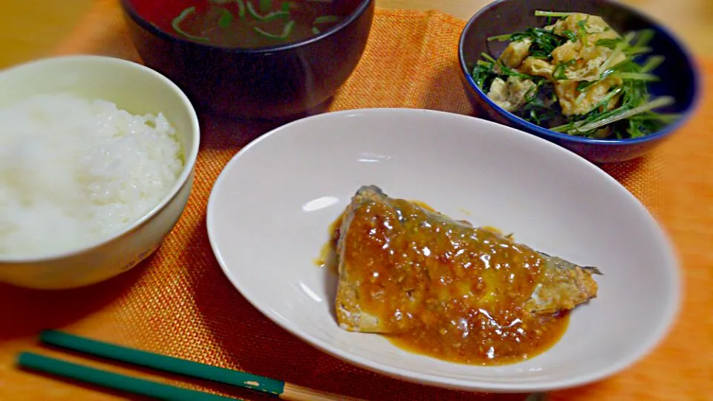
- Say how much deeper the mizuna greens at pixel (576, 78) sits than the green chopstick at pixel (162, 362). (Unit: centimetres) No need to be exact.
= 9
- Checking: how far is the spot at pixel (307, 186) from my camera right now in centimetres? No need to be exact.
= 37
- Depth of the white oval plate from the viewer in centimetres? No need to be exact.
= 38
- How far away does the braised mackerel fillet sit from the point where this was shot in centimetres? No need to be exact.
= 31
